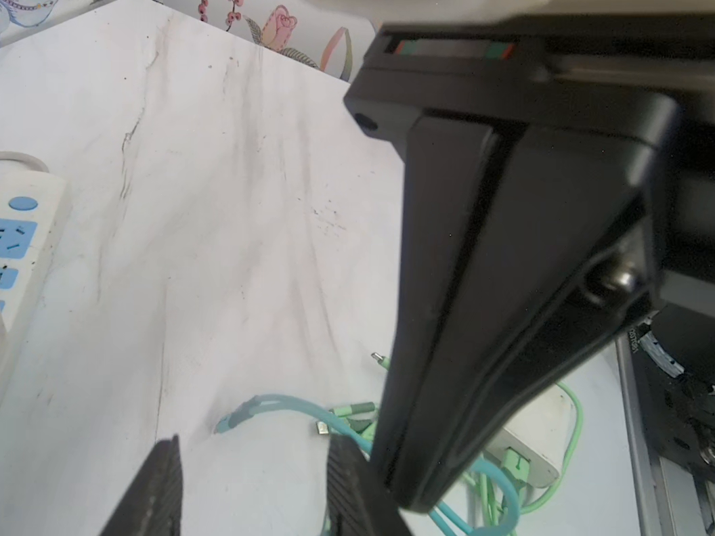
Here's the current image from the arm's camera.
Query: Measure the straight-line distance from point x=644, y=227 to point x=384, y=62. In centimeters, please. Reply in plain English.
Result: Point x=384, y=62 lies at a distance from point x=644, y=227 of about 6.4 cm.
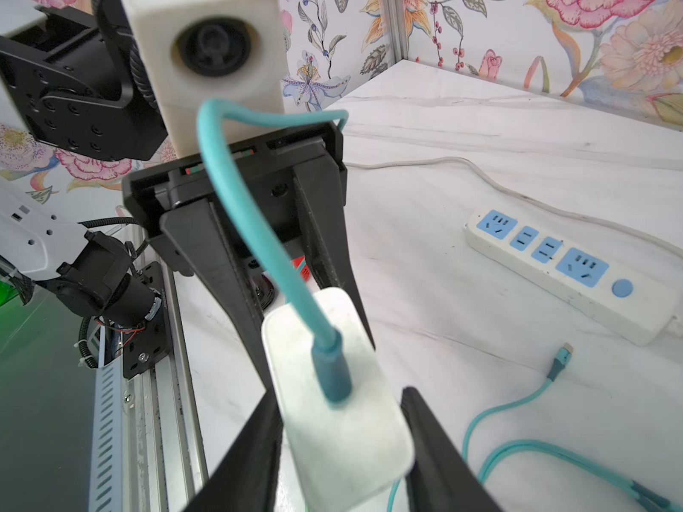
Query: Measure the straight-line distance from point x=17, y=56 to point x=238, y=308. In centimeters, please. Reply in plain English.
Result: Point x=238, y=308 lies at a distance from point x=17, y=56 of about 18.5 cm.
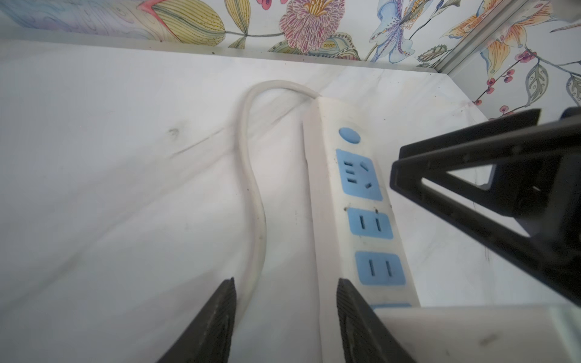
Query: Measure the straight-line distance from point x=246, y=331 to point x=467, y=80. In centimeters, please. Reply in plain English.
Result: Point x=467, y=80 lies at a distance from point x=246, y=331 of about 69.2 cm.
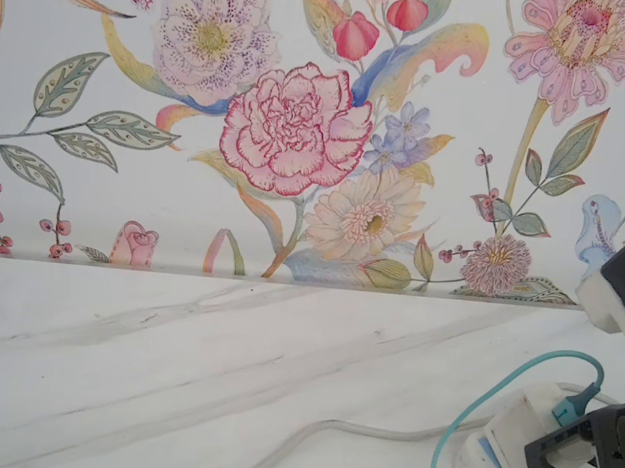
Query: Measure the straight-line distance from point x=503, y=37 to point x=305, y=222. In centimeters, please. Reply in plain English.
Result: Point x=305, y=222 lies at a distance from point x=503, y=37 of about 26.6 cm.
